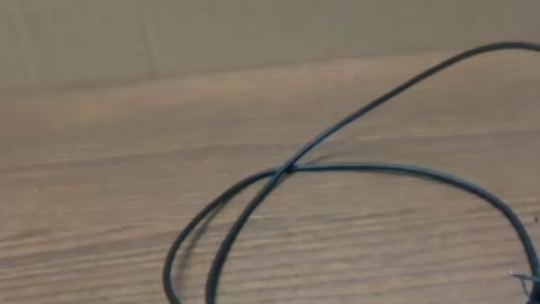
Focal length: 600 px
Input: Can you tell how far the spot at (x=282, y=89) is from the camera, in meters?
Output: 0.583 m
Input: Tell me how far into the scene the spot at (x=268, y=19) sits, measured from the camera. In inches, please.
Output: 24.0 in
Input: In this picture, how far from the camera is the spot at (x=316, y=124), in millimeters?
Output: 518 mm
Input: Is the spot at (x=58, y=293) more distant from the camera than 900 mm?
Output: no
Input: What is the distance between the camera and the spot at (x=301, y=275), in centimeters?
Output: 36.7 cm
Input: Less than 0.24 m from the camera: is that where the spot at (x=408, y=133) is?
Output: no
